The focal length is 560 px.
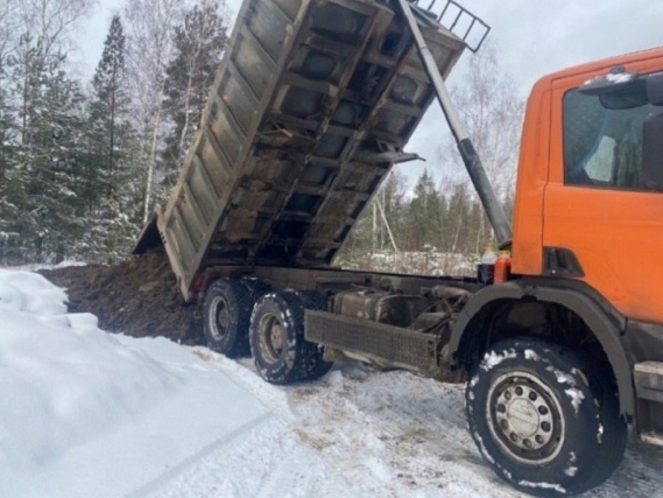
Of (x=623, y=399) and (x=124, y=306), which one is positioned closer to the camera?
(x=623, y=399)

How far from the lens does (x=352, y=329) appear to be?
4.94 meters

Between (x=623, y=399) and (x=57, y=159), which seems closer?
(x=623, y=399)

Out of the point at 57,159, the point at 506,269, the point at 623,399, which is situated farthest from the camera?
the point at 57,159

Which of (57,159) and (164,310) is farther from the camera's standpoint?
(57,159)

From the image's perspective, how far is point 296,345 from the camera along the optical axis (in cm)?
561

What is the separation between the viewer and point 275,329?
6.06 meters

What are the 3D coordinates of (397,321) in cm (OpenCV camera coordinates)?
(58, 63, 490)

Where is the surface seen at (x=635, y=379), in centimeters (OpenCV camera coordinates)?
(160, 68, 294)

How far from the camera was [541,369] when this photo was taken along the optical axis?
3287 mm

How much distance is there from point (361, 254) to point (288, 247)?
40.9ft

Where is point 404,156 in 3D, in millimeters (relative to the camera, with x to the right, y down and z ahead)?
(882, -1107, 6709)

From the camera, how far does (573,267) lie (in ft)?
10.9

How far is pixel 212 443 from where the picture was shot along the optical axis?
3651mm

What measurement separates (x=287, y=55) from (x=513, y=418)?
12.0 ft

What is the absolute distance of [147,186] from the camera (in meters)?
19.5

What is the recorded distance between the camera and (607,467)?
3.18 meters

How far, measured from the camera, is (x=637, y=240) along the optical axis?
305cm

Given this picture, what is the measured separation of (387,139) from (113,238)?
14.6 metres

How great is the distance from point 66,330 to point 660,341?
4.25 metres

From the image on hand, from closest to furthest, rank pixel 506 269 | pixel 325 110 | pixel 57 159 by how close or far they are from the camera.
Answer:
pixel 506 269 → pixel 325 110 → pixel 57 159

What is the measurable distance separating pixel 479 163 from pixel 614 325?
6.54 ft

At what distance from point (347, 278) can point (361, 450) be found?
234 centimetres
